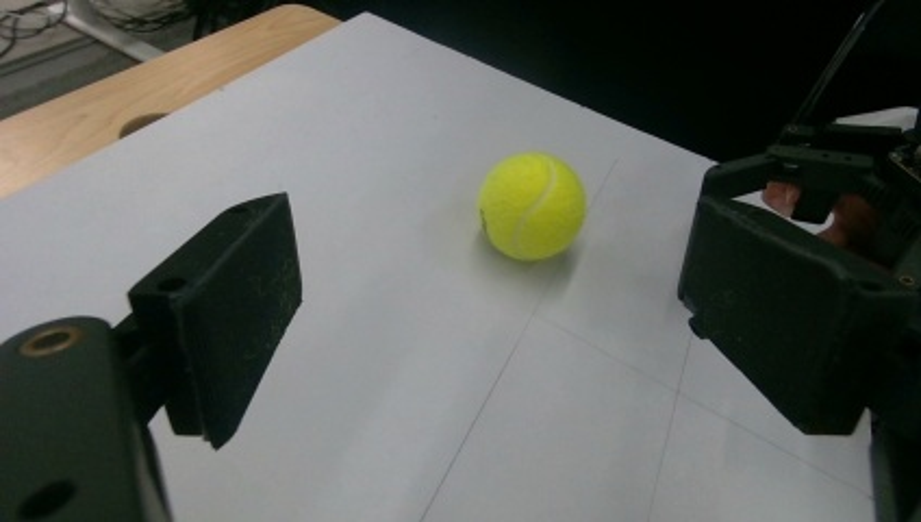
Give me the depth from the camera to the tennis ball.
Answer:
26.6 centimeters.
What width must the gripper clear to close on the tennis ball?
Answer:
6.3 centimeters.
